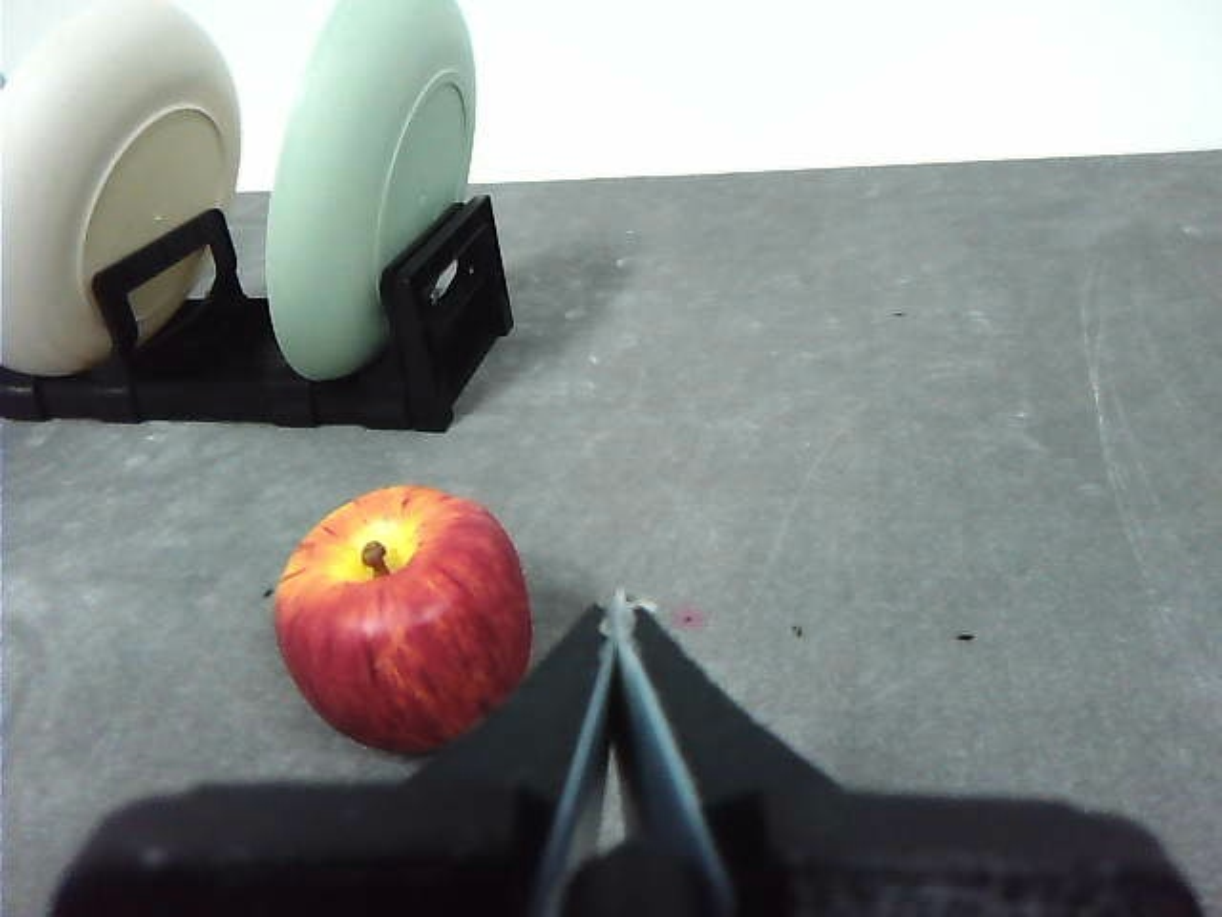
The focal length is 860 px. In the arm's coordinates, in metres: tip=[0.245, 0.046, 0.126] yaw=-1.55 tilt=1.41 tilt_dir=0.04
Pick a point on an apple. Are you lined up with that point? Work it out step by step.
Apple: at (405, 616)
Spot straight below the gripper: below the image
Gap right in the image ≈ -0.061 m
Gap up in the image ≈ 0.069 m
Image right, in the arm's axes = (cos(yaw), sin(yaw)) = (cos(-1.55), sin(-1.55)) = (0.021, -1.000)
Image up, in the arm's axes = (-sin(yaw), cos(yaw)) = (1.000, 0.021)
Move = gap right × image right + gap up × image up = -0.061 × (0.021, -1.000) + 0.069 × (1.000, 0.021) = (0.068, 0.062) m
Goal = tip + move = (0.245, 0.046) + (0.068, 0.062) = (0.313, 0.108) m
Length of the move = √(0.068² + 0.062²) = 0.092 m
Lined up (within 0.02 m)? 0.092 ≥ 0.02, so no
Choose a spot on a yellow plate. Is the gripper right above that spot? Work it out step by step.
Yellow plate: at (105, 182)
Spot straight below the gripper: below the image
Gap right in the image ≈ -0.232 m
Gap up in the image ≈ 0.291 m
Image right, in the arm's axes = (cos(yaw), sin(yaw)) = (cos(-1.55), sin(-1.55)) = (0.021, -1.000)
Image up, in the arm's axes = (-sin(yaw), cos(yaw)) = (1.000, 0.021)
Move = gap right × image right + gap up × image up = -0.232 × (0.021, -1.000) + 0.291 × (1.000, 0.021) = (0.286, 0.238) m
Goal = tip + move = (0.245, 0.046) + (0.286, 0.238) = (0.531, 0.284) m
Length of the move = √(0.286² + 0.238²) = 0.372 m
Lined up (within 0.02 m)? 0.372 ≥ 0.02, so no
